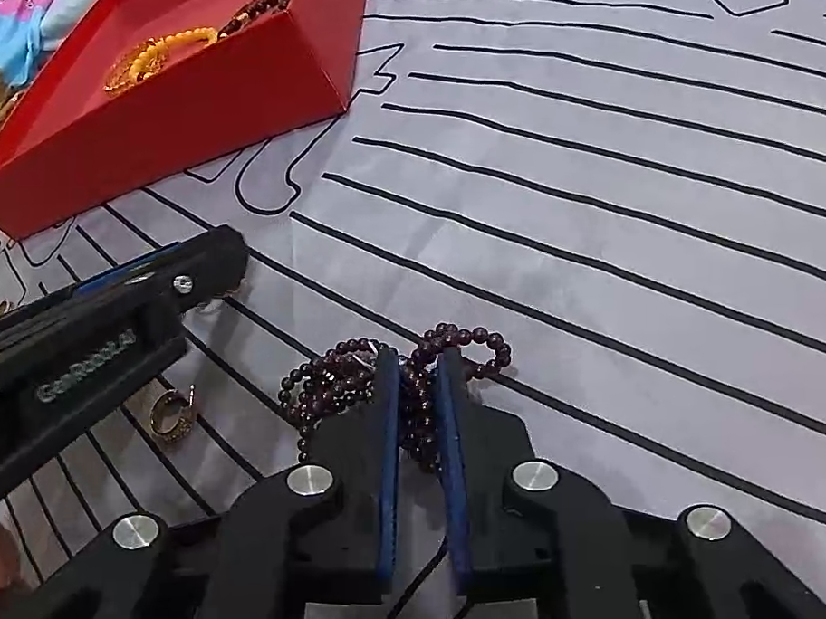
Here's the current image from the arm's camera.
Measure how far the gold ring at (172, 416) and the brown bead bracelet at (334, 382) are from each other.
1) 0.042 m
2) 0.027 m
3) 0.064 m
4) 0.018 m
3) 0.064 m
